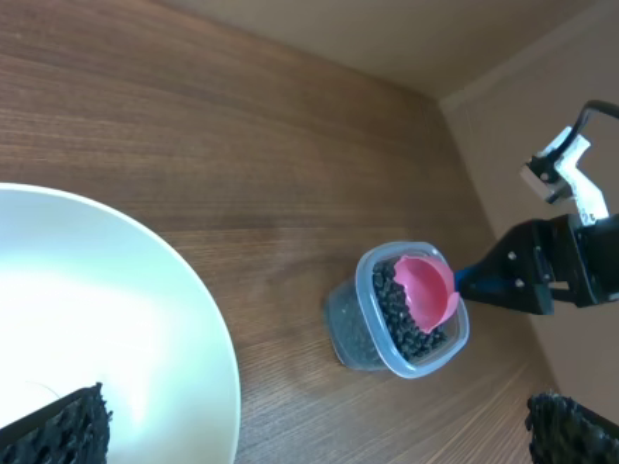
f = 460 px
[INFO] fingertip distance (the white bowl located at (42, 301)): 20.5 cm
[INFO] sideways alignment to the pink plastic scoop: right by 9.2 cm
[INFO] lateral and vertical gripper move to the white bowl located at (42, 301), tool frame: left by 14.9 cm, down by 5.4 cm
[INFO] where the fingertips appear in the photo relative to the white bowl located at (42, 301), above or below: below
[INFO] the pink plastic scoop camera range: 45.0 cm
